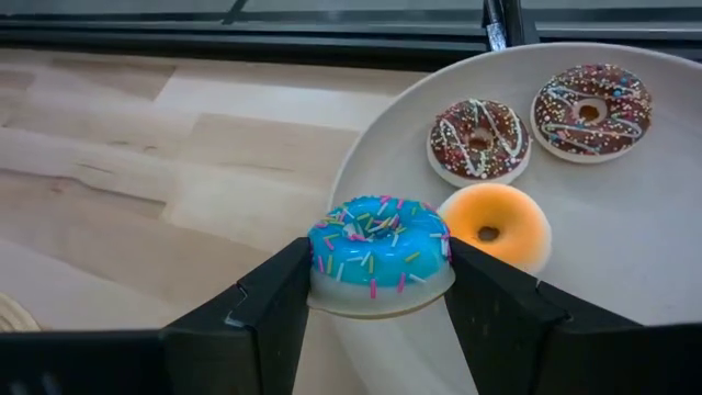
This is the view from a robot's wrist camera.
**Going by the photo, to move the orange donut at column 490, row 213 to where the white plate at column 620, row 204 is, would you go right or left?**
Right

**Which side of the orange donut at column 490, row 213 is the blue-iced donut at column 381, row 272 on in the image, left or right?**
Left

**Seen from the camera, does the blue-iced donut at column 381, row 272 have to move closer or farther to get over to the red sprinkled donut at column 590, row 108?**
Farther

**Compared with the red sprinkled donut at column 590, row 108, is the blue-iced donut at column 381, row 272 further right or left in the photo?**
Left

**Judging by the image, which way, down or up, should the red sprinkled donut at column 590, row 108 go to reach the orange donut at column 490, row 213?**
Down

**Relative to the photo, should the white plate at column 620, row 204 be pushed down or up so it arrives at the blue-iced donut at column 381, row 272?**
Down

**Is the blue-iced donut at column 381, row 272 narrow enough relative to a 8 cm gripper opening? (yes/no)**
Yes

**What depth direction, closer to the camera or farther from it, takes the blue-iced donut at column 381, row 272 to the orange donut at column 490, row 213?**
Farther

